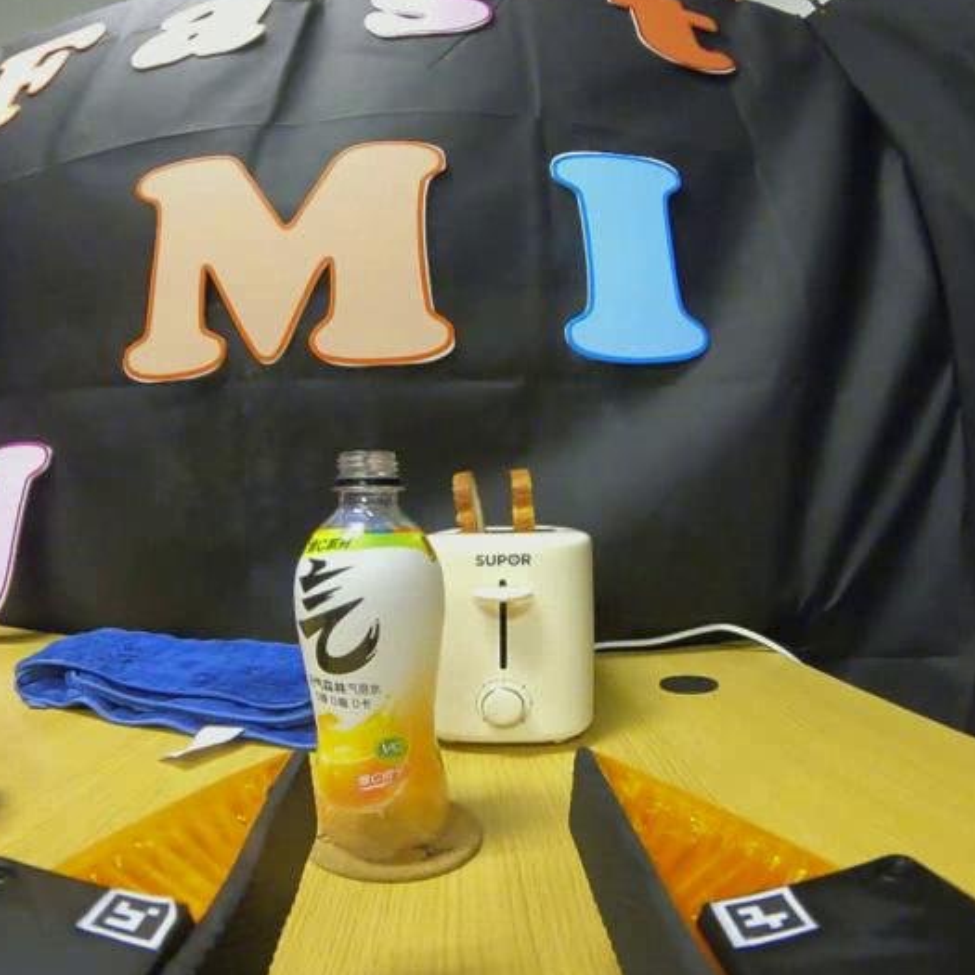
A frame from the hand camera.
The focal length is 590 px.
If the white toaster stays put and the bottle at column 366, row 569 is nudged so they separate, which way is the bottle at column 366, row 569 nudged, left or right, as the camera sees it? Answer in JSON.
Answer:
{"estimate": "left"}
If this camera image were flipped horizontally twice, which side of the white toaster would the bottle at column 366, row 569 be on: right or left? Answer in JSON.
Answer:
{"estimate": "left"}
